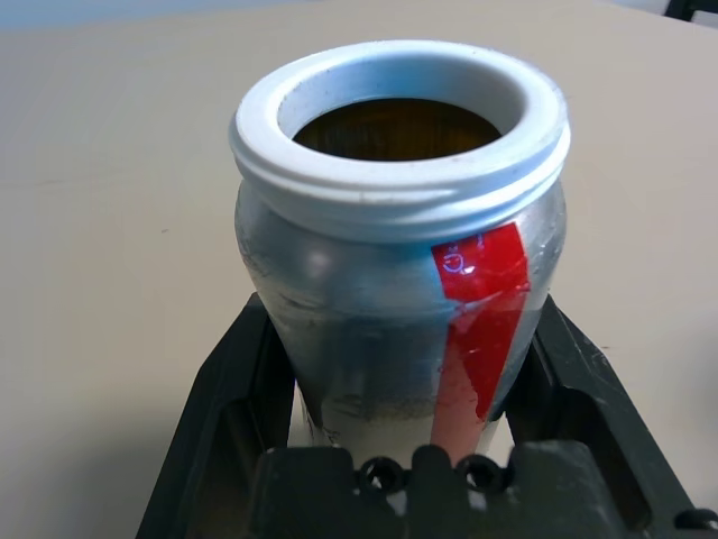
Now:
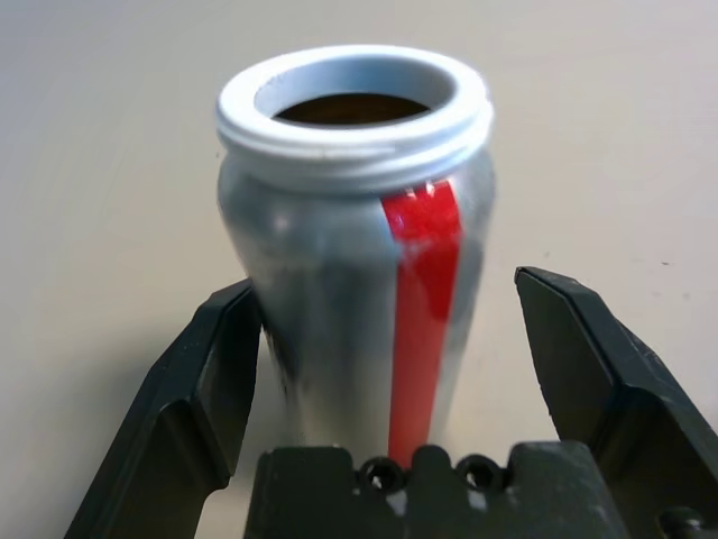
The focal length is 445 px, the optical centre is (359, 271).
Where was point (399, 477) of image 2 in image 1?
on the gripper
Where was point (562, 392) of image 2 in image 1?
on the gripper
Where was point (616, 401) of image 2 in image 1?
on the gripper
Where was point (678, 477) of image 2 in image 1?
on the gripper
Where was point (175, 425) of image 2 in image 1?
on the gripper
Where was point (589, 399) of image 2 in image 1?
on the gripper
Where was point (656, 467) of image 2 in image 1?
on the gripper
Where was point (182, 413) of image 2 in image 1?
on the gripper
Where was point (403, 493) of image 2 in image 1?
on the gripper
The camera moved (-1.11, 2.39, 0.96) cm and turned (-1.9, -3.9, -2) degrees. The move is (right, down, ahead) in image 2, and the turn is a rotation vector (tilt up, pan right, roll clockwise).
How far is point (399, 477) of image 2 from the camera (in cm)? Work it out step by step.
Same point in image 1: it moves with the camera, so can't triangulate
Depth: about 6.1 cm
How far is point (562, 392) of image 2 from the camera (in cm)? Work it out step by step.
Same point in image 1: it moves with the camera, so can't triangulate
Depth: about 9.4 cm
